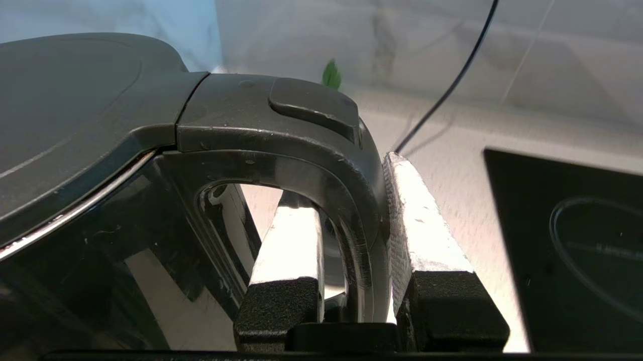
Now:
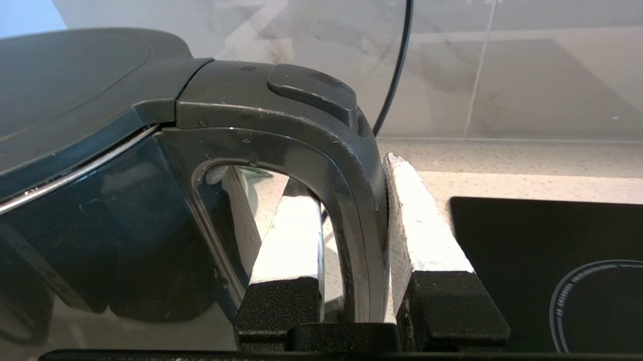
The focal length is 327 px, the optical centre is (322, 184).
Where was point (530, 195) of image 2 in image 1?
[540, 154]
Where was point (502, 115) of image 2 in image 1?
[531, 93]
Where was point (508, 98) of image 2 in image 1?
[539, 80]
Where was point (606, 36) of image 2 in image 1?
[618, 46]
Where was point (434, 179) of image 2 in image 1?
[472, 134]
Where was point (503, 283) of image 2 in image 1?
[520, 202]
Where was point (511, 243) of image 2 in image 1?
[526, 181]
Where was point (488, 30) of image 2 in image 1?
[539, 28]
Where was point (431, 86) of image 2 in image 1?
[486, 63]
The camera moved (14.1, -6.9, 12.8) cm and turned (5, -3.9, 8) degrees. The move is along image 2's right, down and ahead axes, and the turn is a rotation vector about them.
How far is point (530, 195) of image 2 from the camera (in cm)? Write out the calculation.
Same point in image 1: (540, 154)
Lens distortion: small
With the camera's turn undone = (540, 154) rotated by (-5, 3.9, -8) degrees = (567, 149)
Shift in y = 149 - 195 = -46 px
Pixels from centre = 149 - 184 = -35 px
Depth = (focal length · move down - pixels from centre · move ahead) / shift = (327 · (-6.9) - (-35) · 12.8) / (-46) = (-2256.3 - (-448)) / (-46) = -1808.3 / (-46) = 39.3 cm
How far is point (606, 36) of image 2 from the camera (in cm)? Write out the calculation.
Same point in image 1: (618, 46)
Lens distortion: small
With the camera's turn undone = (618, 46) rotated by (-5, 3.9, -8) degrees = (627, 29)
Shift in x = 627 - 606 = 21 px
Pixels from centre = 627 - 322 = 305 px
Depth = (focal length · move right - pixels from centre · move ahead) / shift = (327 · 14.1 - 305 · 12.8) / 21 = (4610.7 - 3904) / 21 = 706.7 / 21 = 33.7 cm
